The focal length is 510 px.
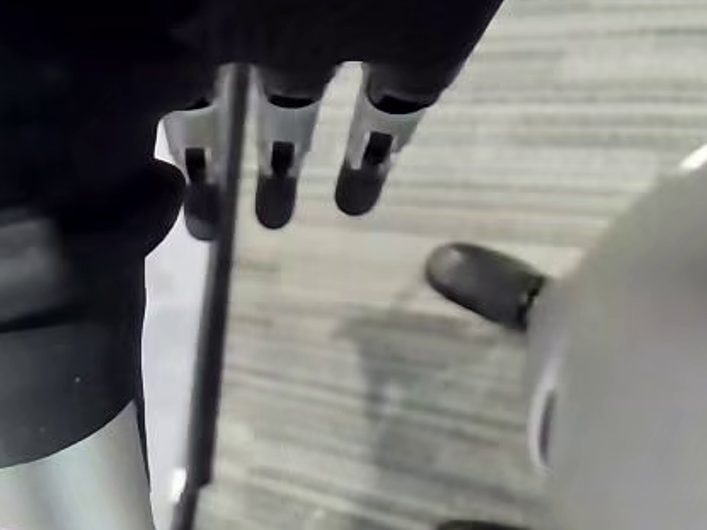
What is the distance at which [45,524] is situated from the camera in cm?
6.4

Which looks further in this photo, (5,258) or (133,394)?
(133,394)

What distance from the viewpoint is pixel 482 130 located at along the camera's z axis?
0.632 meters

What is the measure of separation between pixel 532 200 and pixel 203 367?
455mm

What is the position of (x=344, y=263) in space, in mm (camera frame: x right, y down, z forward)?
(-12, -2, 672)

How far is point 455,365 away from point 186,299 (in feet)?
1.115

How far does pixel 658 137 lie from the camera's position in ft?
1.931

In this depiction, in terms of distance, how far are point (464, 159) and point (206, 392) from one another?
1.470 feet

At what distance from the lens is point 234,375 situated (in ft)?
2.339

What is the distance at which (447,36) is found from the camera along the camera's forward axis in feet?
0.283

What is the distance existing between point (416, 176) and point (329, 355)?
25.1 cm

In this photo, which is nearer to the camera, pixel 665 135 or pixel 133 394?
pixel 133 394

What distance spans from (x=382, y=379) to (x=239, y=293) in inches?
9.07

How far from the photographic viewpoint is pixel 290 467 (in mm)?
683

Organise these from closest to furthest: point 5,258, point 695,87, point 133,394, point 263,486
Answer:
point 5,258 → point 133,394 → point 695,87 → point 263,486

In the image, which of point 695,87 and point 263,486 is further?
point 263,486

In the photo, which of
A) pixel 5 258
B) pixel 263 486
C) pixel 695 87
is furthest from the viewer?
pixel 263 486

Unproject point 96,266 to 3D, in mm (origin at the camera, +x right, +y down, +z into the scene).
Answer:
(-29, 0, 55)

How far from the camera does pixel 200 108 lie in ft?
0.362

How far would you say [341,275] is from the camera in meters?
0.673

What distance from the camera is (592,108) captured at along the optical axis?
604mm

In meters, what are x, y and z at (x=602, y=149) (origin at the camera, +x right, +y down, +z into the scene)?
(0.259, -0.121, 0.602)

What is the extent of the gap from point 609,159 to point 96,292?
2.061 ft
